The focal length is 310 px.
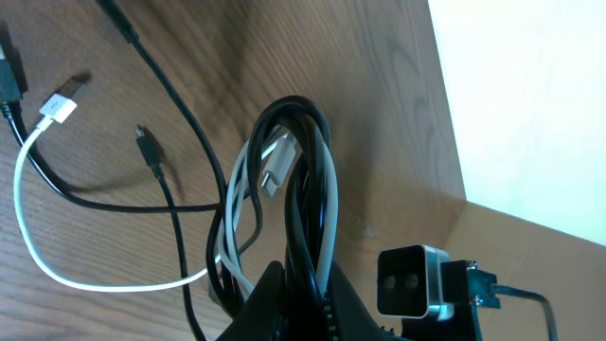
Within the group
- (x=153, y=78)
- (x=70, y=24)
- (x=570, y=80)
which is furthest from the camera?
(x=570, y=80)

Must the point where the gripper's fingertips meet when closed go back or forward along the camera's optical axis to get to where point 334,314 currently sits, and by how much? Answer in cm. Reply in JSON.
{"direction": "back", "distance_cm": 3.1}

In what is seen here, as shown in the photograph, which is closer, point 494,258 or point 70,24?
point 70,24

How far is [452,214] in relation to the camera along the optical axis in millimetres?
869

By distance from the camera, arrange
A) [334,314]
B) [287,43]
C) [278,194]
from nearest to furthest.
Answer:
[334,314], [287,43], [278,194]

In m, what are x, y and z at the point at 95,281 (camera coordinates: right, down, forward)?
(-0.156, 0.082, 0.226)

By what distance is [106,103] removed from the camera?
198 millimetres

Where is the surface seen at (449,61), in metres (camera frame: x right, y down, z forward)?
(0.247, -0.189, 0.524)

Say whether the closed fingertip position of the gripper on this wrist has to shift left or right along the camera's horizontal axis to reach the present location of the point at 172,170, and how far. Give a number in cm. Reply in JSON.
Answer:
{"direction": "left", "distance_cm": 10.4}

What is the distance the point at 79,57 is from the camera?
0.592 ft

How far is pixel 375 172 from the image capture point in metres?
0.478

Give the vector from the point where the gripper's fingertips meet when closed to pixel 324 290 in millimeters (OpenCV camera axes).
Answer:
(6, -4, -19)

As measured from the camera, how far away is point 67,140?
0.189 metres

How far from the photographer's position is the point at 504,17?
16.39 inches

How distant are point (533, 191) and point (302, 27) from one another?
70.8 cm

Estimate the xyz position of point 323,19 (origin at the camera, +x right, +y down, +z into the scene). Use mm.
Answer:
(18, -153, 308)

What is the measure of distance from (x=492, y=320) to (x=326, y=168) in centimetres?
90.4

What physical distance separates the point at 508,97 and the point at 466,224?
495mm

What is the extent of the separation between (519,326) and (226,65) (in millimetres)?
887

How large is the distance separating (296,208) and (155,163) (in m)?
0.182

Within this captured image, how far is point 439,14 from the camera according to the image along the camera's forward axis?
0.459 metres

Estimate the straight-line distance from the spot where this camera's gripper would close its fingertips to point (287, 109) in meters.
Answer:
0.056

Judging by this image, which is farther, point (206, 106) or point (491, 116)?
point (491, 116)

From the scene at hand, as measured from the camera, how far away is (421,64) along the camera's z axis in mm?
484

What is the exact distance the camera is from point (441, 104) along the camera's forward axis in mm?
588

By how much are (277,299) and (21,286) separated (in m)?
0.217

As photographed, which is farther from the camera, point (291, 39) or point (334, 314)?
point (291, 39)
